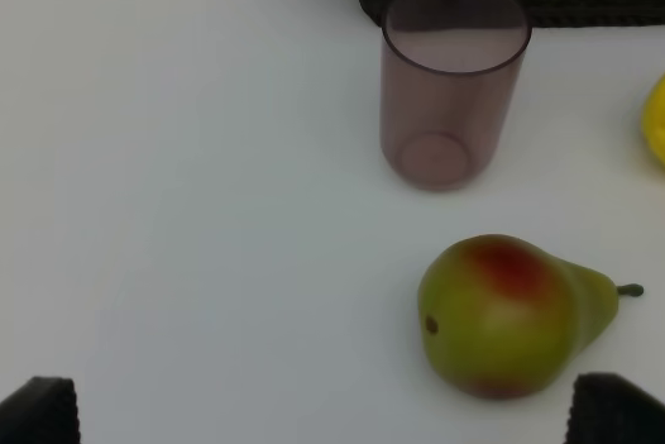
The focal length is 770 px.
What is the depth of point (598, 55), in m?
0.418
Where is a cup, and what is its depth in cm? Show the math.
Pixel: (458, 32)
Edges: (381, 62), (508, 102)
Apparent span = √((508 − 381)² + (102 − 62)²) = 133 px
Physical span ≈ 5.6 cm
Distance from the camera = focal length × physical span / apparent span = 770 × 5.6 / 133 = 32.4 cm
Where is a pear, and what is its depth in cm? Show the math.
Pixel: (508, 310)
Edges: (420, 288), (582, 350)
Apparent span = √((582 − 420)² + (350 − 288)²) = 173 px
Physical span ≈ 6.4 cm
Distance from the camera = focal length × physical span / apparent span = 770 × 6.4 / 173 = 28.5 cm
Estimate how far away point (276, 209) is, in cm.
36.9
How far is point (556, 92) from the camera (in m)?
0.405
